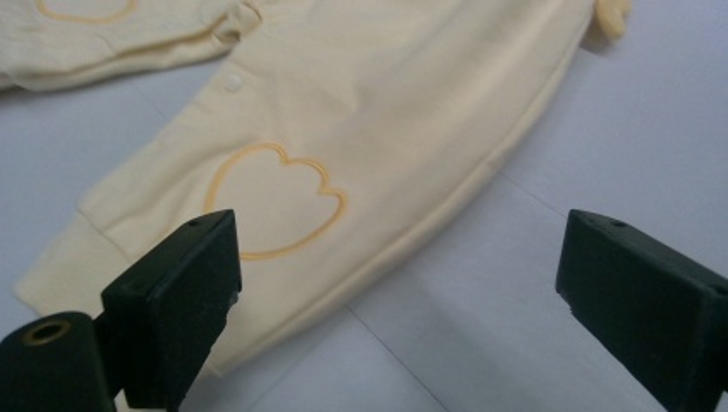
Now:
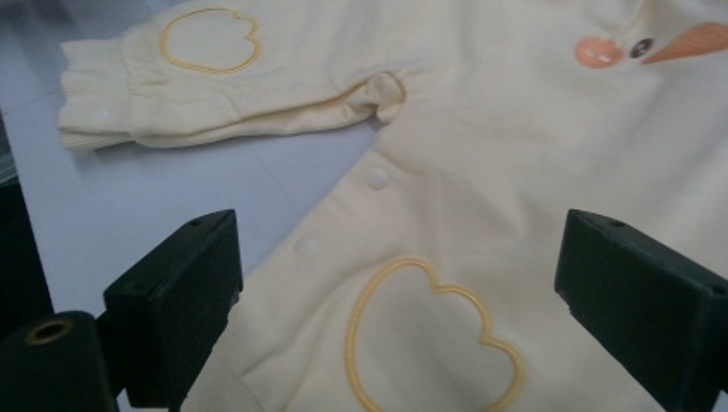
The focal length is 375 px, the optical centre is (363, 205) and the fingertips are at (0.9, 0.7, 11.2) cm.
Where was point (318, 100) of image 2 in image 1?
[188, 34]
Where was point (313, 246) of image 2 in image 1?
[175, 138]
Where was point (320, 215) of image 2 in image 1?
[183, 117]
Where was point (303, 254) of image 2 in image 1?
[166, 145]
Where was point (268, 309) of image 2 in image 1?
[131, 182]
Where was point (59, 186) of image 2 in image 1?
out of view
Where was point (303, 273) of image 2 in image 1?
[166, 160]
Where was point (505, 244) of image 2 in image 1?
[341, 121]
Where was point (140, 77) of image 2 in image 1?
[12, 25]
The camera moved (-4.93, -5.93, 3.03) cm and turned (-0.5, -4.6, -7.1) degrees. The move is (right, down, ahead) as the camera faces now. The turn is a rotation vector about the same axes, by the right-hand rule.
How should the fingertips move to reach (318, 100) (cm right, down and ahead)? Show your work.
Same point in image 1: (188, 34)
Lens distortion: small
Corrected for the turn = (188, 34) rotated by (0.5, 4.6, 7.1) degrees = (244, 17)
Parallax in y = 17 - 100 = -83 px
Pixels from centre = 17 - 205 = -188 px
Depth = (focal length * move down - pixels from centre * move ahead) / parallax = (375 * (-5.93) - (-188) * 3.03) / (-83) = (-2223.75 - (-569.64)) / (-83) = -1654.11 / (-83) = 19.9 cm
Right of the camera = (x - centre x) * depth / focal length = (318 - 363) * 19.9 / 375 = -2.4 cm
Down from the camera = (y - centre y) * depth / focal length = (100 - 205) * 19.9 / 375 = -5.6 cm
From the fingertips = (right, down, depth) - fingertips = (-2.4, -5.6, 19.9) - (0.9, 0.7, 11.2) = (-3.3, -6.3, 8.7) cm
Is that point where the fingertips would close? no
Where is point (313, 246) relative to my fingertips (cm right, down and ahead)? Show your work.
Same point in image 1: (175, 138)
Lens distortion: small
Corrected for the turn = (175, 138) rotated by (0.5, 4.6, 7.1) degrees = (220, 117)
Parallax in y = 117 - 246 = -129 px
Pixels from centre = 117 - 205 = -88 px
Depth = (focal length * move down - pixels from centre * move ahead) / parallax = (375 * (-5.93) - (-88) * 3.03) / (-129) = (-2223.75 - (-266.64)) / (-129) = -1957.11 / (-129) = 15.2 cm
Right of the camera = (x - centre x) * depth / focal length = (313 - 363) * 15.2 / 375 = -2.0 cm
Down from the camera = (y - centre y) * depth / focal length = (246 - 205) * 15.2 / 375 = 1.7 cm
From the fingertips = (right, down, depth) - fingertips = (-2.0, 1.7, 15.2) - (0.9, 0.7, 11.2) = (-2.9, 1.0, 4.0) cm
Is that point where the fingertips would close? no
